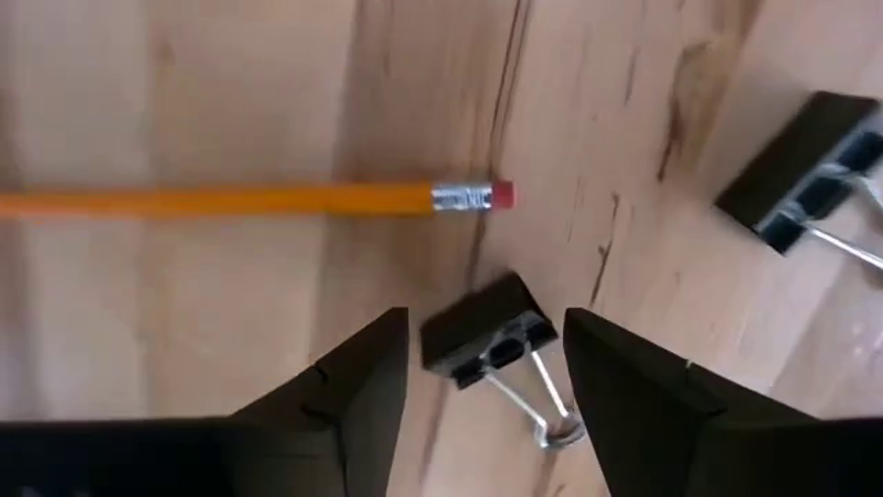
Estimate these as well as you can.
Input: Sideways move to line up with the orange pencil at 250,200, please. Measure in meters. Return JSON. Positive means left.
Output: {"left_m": 0.062}
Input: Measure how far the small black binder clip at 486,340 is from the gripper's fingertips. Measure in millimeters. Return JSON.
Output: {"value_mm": 10}
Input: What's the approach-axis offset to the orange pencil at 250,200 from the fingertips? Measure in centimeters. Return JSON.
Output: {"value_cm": 1.7}
